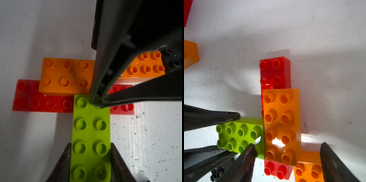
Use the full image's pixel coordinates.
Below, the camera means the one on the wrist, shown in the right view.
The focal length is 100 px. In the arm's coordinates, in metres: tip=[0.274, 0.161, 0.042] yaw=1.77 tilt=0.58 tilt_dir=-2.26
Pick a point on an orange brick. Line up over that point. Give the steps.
Orange brick: at (282, 118)
Going straight down, the gripper lands at: (288, 148)
Error right in the image ≈ -0.002 m
Error up in the image ≈ 0.028 m
Image right, in the arm's axes = (cos(yaw), sin(yaw)) = (cos(1.77), sin(1.77)) = (-0.198, 0.980)
Image up, in the arm's axes = (-sin(yaw), cos(yaw)) = (-0.980, -0.198)
Move = error right × image right + error up × image up = -0.002 × (-0.198, 0.980) + 0.028 × (-0.980, -0.198) = (-0.027, -0.008) m
Target = tip + move = (0.274, 0.161) + (-0.027, -0.008) = (0.247, 0.153) m
Distance to move = √((-0.027)² + (-0.008)²) = 0.028 m
Lined up to begin with (within 0.02 m)? 0.028 ≥ 0.02, so no
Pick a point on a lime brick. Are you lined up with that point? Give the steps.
Lime brick: at (239, 134)
Going straight down, the gripper lands at: (288, 148)
Error right in the image ≈ -0.051 m
Error up in the image ≈ 0.007 m
Image right, in the arm's axes = (cos(yaw), sin(yaw)) = (cos(1.77), sin(1.77)) = (-0.198, 0.980)
Image up, in the arm's axes = (-sin(yaw), cos(yaw)) = (-0.980, -0.198)
Move = error right × image right + error up × image up = -0.051 × (-0.198, 0.980) + 0.007 × (-0.980, -0.198) = (0.003, -0.051) m
Target = tip + move = (0.274, 0.161) + (0.003, -0.051) = (0.277, 0.110) m
Distance to move = √(0.003² + (-0.051)²) = 0.051 m
Lined up (within 0.02 m)? 0.051 ≥ 0.02, so no
